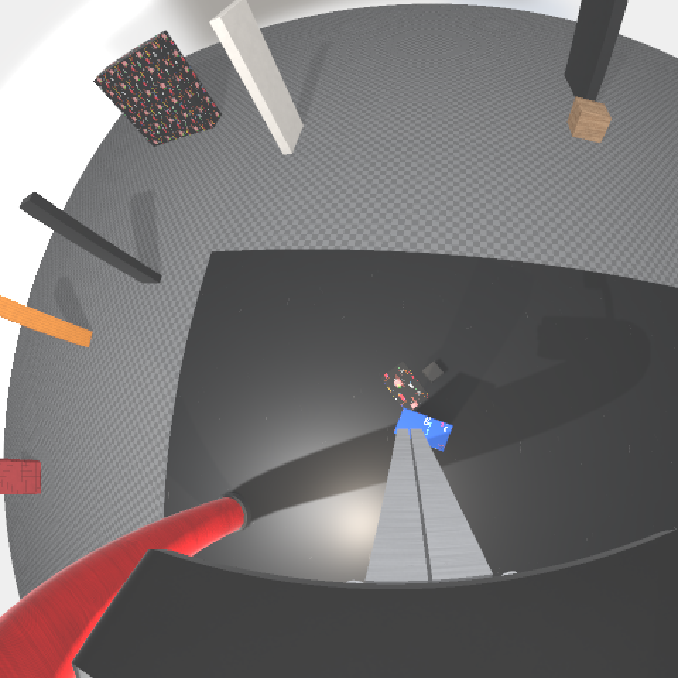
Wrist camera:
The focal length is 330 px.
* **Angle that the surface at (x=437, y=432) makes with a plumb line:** 90 deg
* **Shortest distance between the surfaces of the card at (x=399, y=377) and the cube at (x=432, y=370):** 0.6 inches
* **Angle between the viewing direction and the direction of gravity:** 21 deg
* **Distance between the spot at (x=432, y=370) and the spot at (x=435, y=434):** 8.3 inches
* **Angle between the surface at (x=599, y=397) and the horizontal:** 0 deg
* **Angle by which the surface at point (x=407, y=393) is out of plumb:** 90 deg
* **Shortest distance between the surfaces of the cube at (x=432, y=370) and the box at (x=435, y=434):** 2.5 inches
